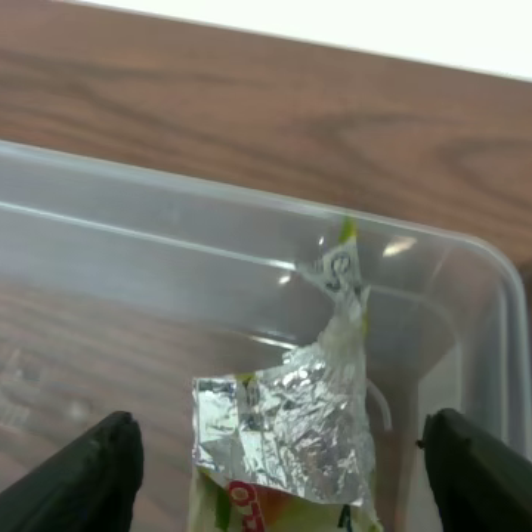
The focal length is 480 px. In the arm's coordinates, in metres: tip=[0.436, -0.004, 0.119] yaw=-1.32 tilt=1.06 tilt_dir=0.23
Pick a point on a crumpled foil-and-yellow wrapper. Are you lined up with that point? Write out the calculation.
Crumpled foil-and-yellow wrapper: pixel (291, 399)
Spot straight below the gripper: (267, 484)
Gap right in the image ≈ 0.006 m
Gap up in the image ≈ 0.024 m
Image right, in the arm's axes = (cos(yaw), sin(yaw)) = (cos(-1.32), sin(-1.32)) = (0.248, -0.969)
Image up, in the arm's axes = (-sin(yaw), cos(yaw)) = (0.969, 0.248)
Move = gap right × image right + gap up × image up = 0.006 × (0.248, -0.969) + 0.024 × (0.969, 0.248) = (0.025, 0.000) m
Target = tip + move = (0.436, -0.004) + (0.025, 0.000) = (0.461, -0.004) m
Length of the move = √(0.025² + 0.000²) = 0.025 m
Lined up (within 0.02 m)? 0.025 ≥ 0.02, so no
